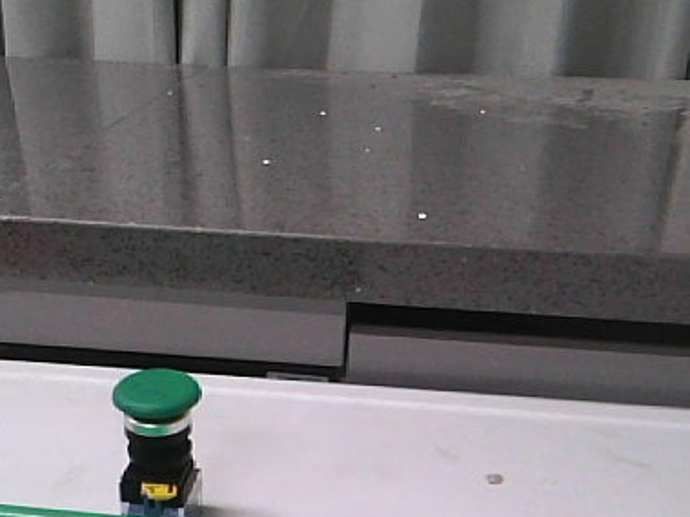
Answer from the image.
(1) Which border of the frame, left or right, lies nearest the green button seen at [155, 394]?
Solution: Left.
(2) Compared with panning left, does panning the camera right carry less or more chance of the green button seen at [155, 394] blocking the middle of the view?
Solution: Less.
